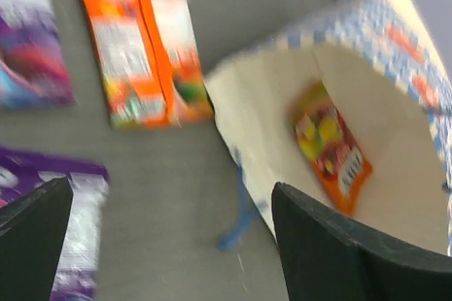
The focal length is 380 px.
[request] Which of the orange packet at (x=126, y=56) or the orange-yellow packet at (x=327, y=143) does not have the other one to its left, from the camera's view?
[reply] the orange packet
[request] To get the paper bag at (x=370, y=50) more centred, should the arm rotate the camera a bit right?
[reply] yes
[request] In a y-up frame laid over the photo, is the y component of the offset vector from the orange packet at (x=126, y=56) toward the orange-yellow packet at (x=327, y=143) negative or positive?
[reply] negative
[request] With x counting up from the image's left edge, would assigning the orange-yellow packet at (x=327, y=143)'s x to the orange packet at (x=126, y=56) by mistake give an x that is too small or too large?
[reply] too large
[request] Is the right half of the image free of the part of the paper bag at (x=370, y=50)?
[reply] no
